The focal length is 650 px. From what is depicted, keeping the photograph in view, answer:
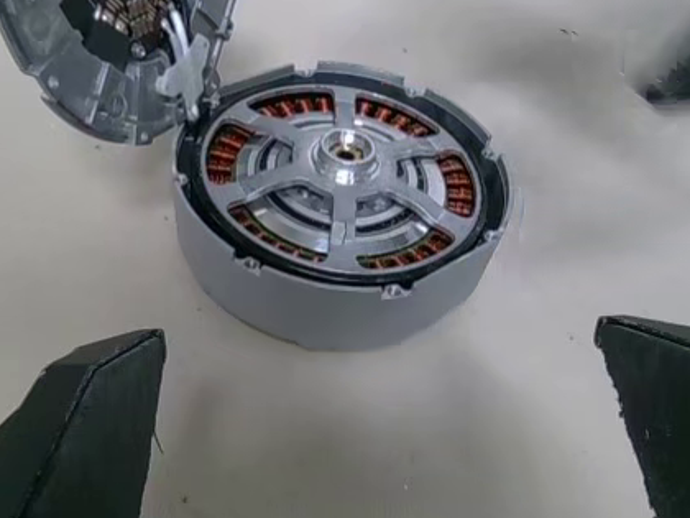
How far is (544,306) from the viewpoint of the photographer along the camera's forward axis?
175 mm

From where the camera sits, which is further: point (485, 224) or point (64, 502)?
point (485, 224)

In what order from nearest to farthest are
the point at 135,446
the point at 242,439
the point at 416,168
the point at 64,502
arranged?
the point at 64,502
the point at 135,446
the point at 242,439
the point at 416,168

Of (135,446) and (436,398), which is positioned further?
(436,398)

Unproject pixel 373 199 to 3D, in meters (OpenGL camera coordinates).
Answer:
(0.007, 0.014, -0.159)

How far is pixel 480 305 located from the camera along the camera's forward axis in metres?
0.17

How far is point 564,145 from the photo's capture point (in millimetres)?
218

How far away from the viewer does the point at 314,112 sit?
0.18 m

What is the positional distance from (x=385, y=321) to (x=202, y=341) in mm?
42

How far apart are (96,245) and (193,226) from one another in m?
0.03

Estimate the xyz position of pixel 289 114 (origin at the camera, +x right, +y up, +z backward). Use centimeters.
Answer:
(-1.5, 3.8, -17.4)

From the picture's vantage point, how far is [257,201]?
0.15 metres

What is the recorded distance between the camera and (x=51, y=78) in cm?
11.6

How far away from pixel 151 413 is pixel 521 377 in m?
0.10

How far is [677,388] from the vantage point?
3.36 inches

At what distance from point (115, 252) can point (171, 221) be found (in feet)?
0.06

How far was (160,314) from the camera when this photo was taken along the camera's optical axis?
6.02 inches

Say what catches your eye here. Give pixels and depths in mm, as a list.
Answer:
- spoked rotor [345,168]: 159 mm
